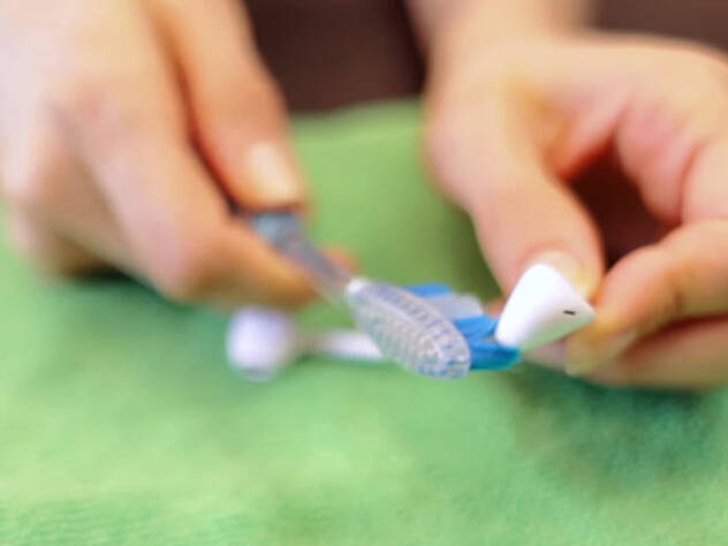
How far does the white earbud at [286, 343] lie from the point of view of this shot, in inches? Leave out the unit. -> 12.7
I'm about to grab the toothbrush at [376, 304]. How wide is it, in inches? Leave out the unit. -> 0.4
